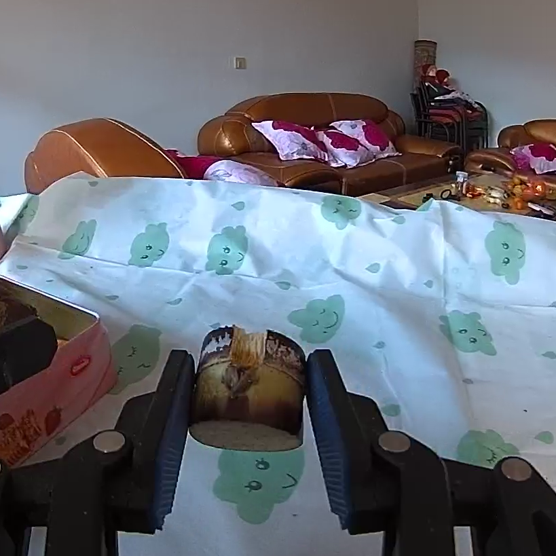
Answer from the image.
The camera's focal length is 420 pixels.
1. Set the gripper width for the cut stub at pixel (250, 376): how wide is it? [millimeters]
29 mm.
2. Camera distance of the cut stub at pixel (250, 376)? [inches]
4.2 in.
